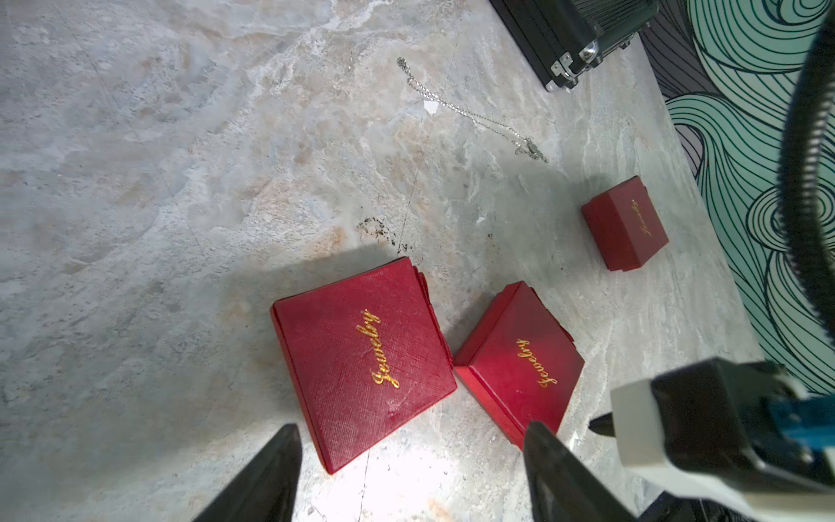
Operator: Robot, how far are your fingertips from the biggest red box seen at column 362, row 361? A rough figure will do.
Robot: 71mm
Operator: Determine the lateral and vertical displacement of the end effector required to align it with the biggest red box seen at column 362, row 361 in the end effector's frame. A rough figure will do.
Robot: 28mm left, then 28mm down
